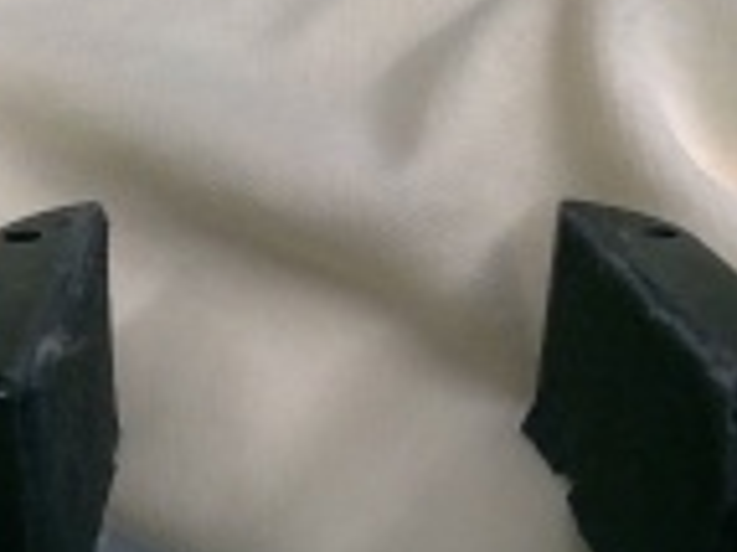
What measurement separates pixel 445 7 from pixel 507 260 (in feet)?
0.101

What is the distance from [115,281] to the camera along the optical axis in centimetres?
10.9

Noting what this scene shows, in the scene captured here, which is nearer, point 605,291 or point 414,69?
point 605,291

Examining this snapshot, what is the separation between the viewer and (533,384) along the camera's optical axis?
0.104 metres

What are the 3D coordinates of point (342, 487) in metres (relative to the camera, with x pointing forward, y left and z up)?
(0.102, 0.003, -0.020)

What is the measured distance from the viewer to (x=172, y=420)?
105 millimetres

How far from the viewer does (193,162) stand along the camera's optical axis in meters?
0.107

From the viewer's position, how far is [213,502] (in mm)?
103

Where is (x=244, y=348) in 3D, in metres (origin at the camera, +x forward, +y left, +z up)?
(0.106, 0.012, -0.007)

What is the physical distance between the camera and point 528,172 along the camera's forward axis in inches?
4.14

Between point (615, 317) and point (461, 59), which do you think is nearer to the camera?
point (615, 317)

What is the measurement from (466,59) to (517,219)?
17 millimetres

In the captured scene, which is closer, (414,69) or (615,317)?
(615,317)

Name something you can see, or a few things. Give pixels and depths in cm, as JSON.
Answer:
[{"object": "cloth", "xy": [342, 64], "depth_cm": 11.5}]

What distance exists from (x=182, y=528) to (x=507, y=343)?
0.115ft

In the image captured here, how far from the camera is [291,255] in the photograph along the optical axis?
0.107 metres

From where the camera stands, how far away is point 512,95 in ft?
0.351

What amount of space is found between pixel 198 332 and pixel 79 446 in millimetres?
24
